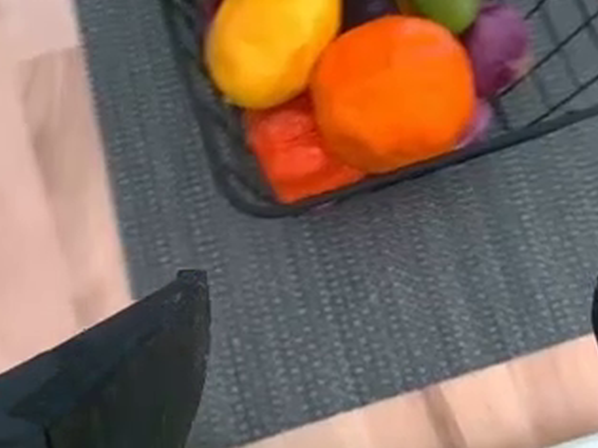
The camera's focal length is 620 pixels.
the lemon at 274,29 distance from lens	10.7in.
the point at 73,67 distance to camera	15.9in.
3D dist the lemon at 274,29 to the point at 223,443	9.0in.
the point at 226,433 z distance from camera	14.2in.
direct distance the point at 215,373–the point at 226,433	1.3in.
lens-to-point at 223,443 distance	14.1in.
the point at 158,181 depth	15.3in.
